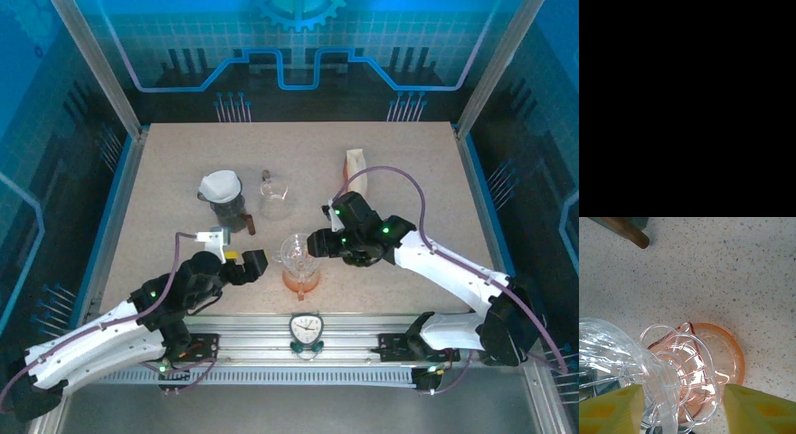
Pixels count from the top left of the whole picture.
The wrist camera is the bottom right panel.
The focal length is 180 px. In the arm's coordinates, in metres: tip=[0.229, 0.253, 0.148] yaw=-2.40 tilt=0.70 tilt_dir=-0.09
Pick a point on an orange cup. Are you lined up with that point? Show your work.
Orange cup: at (730, 361)
Spot straight below the gripper: (739, 358)
Error right in the picture ≈ -0.012 m
Error up in the picture ≈ -0.004 m
Picture right, in the arm's axes = (cos(yaw), sin(yaw)) = (cos(-2.40), sin(-2.40)) = (-0.737, -0.675)
Picture up, in the arm's axes = (-sin(yaw), cos(yaw)) = (0.675, -0.737)
Move = error right × picture right + error up × picture up = -0.012 × (-0.737, -0.675) + (-0.004) × (0.675, -0.737) = (0.006, 0.011) m
Target = tip + move = (0.229, 0.253) + (0.006, 0.011) = (0.235, 0.264) m
Length of the move = √(0.006² + 0.011²) = 0.013 m
Lined up (within 0.02 m)? 0.013 < 0.02, so yes
